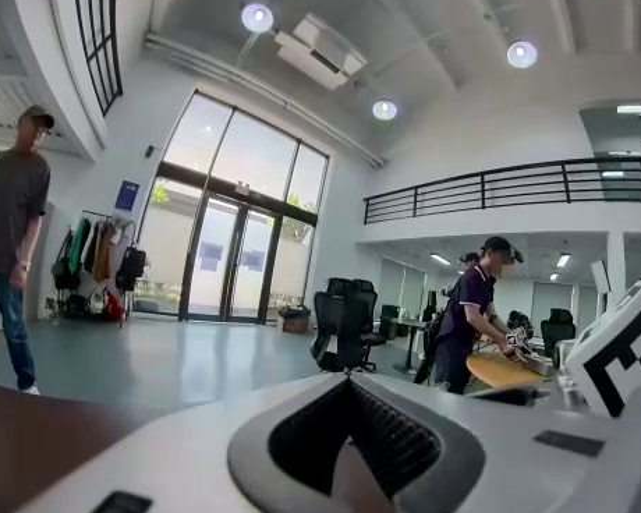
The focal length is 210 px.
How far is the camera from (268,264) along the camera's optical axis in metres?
4.489

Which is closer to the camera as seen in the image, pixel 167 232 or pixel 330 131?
pixel 167 232

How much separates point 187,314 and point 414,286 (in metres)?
6.776

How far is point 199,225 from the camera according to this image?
3718 mm

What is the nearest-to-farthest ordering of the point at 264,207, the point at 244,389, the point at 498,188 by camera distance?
the point at 244,389 → the point at 498,188 → the point at 264,207

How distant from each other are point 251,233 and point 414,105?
5.125 m

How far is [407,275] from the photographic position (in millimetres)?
6747

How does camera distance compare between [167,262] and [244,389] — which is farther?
[167,262]

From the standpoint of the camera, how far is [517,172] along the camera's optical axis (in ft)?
8.892

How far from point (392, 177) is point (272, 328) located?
4619mm

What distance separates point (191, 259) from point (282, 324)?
2.136m

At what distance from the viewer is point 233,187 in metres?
4.037

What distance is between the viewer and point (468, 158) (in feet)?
11.500

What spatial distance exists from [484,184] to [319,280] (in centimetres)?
403.5

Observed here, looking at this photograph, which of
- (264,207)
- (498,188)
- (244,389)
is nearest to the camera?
(244,389)

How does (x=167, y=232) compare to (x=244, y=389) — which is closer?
(x=244, y=389)

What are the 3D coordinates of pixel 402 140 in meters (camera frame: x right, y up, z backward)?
(2.088, 3.141, -4.991)

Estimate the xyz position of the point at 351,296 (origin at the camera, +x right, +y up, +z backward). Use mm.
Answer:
(270, -347, -1798)

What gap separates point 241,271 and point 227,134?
2.822m

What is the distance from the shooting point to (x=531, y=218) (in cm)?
243.8

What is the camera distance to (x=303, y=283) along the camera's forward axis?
4.963 m

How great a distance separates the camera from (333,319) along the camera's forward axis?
1821 millimetres

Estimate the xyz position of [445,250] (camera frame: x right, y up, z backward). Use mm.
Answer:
(3091, 191, -4706)
